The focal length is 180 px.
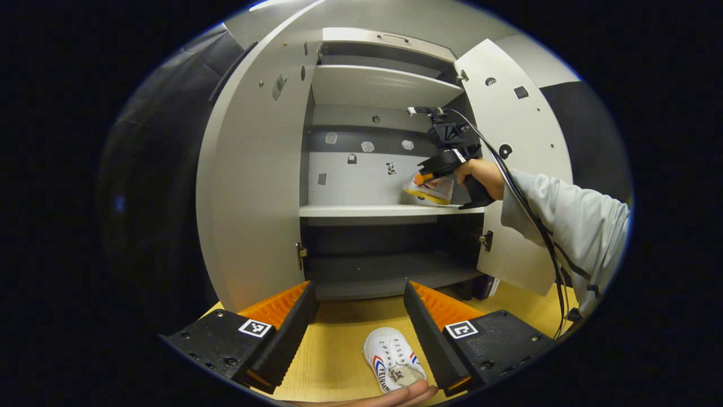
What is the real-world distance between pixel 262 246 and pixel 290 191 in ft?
0.428

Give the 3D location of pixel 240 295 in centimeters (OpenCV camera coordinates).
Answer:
(-9.4, 7.8, 10.0)

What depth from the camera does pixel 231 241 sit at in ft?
0.337

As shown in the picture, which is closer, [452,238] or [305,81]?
[305,81]

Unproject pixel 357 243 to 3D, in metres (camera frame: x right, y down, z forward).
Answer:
(-0.014, 0.144, 0.609)

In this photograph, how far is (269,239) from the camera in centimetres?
18.0

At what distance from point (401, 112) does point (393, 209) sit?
496 mm

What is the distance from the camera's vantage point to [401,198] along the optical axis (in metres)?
0.639

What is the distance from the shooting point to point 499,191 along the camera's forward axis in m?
0.235

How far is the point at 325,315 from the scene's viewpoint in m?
0.403

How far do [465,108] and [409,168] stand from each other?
322 mm

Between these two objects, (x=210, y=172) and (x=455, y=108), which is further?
(x=455, y=108)

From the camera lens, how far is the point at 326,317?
1.287 feet

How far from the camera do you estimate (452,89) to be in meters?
0.404

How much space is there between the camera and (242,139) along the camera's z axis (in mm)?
109

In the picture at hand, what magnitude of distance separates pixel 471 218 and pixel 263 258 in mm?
509

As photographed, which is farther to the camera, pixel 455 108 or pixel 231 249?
pixel 455 108
